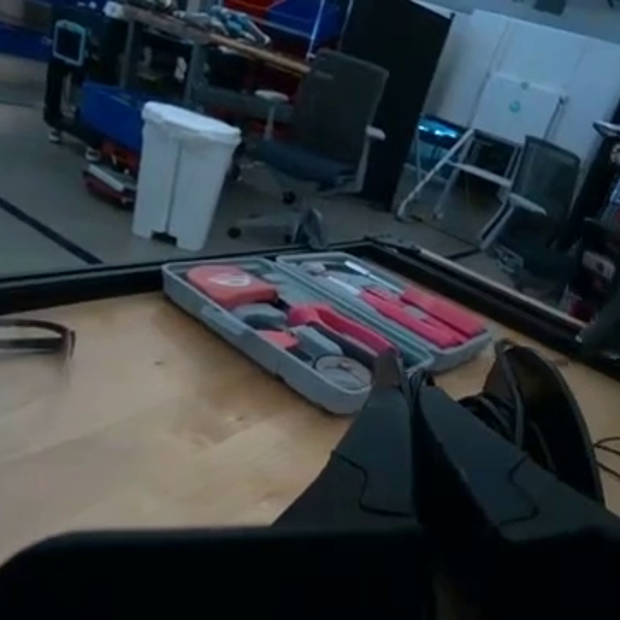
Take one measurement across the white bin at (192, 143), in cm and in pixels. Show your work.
Actual size ≈ 38.1 cm
Edge pixels: (140, 166), (220, 190)
Size in the image = √((220 - 140)² + (190 - 166)²) = 84 px
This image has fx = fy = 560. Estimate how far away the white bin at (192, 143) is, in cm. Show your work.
Distance = focal length × actual size / size in the image = 560 × 38.1 / 84 = 254.0 cm
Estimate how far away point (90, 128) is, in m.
3.18
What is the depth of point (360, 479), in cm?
6.8
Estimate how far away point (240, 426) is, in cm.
32.5
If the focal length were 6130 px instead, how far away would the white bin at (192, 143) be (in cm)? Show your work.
Distance = focal length × actual size / size in the image = 6130 × 38.1 / 84 = 2780.4 cm
